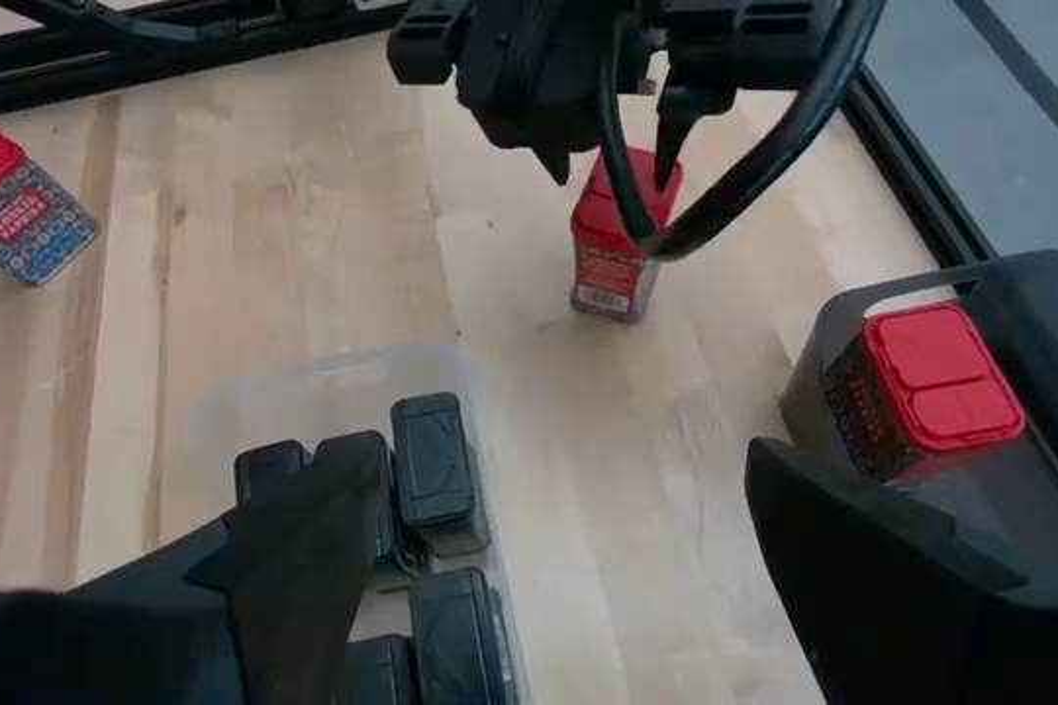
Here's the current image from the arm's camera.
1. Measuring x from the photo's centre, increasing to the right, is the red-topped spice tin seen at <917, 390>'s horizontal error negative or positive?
positive
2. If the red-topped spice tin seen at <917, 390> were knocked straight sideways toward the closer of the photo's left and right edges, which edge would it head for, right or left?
right
